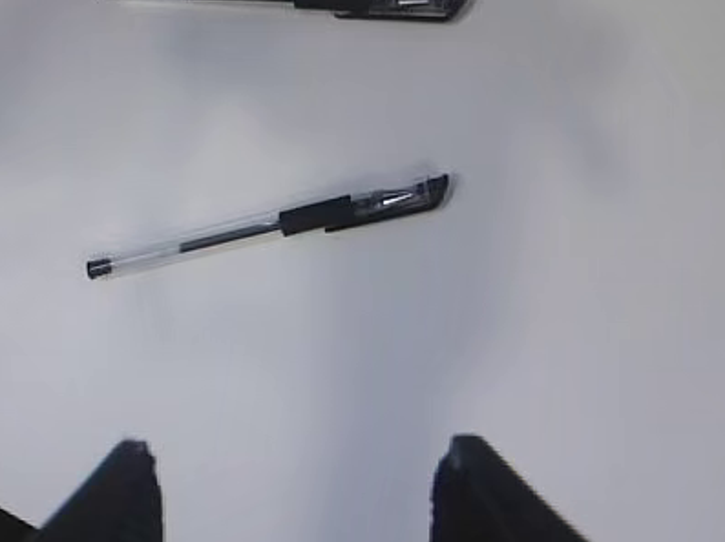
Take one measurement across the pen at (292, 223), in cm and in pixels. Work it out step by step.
Real size: about 15.0 cm
Endpoints: (87, 266), (446, 191)
Apparent size = sqrt((446 - 87)^2 + (266 - 191)^2) = 367 px
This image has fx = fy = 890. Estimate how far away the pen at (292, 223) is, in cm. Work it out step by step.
Distance = focal length * real size / apparent size = 890 * 15.0 / 367 = 36.4 cm
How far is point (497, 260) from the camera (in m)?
0.351
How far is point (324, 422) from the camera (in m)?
0.361
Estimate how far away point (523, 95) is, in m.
0.351
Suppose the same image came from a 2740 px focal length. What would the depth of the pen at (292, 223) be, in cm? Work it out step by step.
Distance = focal length * real size / apparent size = 2740 * 15.0 / 367 = 112.0 cm
